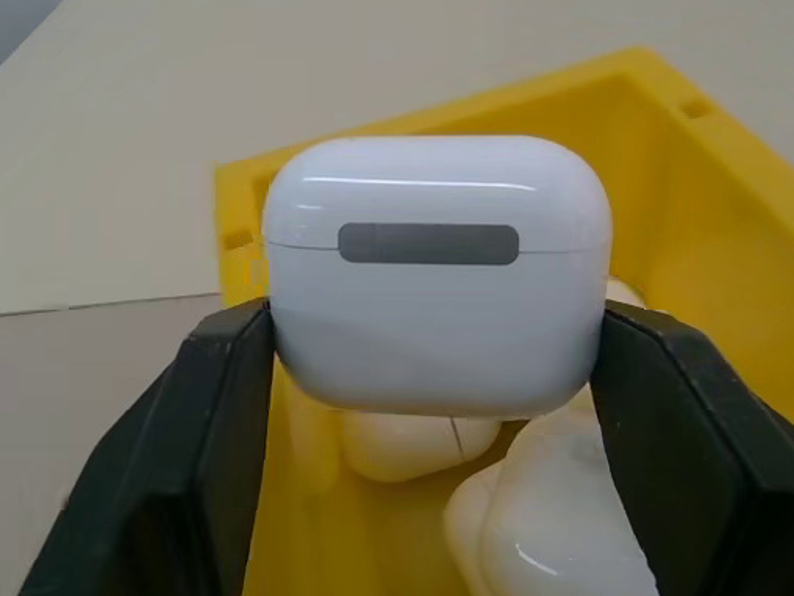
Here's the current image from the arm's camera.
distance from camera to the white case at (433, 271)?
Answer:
~85 mm.
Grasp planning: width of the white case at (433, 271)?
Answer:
~49 mm.
